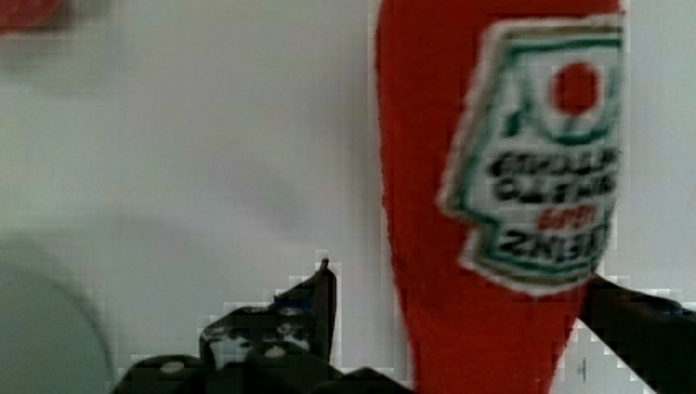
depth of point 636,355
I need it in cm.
13.6 centimeters
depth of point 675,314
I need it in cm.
12.5 centimeters
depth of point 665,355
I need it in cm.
12.4 centimeters
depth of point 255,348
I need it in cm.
10.6 centimeters
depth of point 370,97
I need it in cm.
20.0 centimeters
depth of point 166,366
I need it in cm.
9.6 centimeters
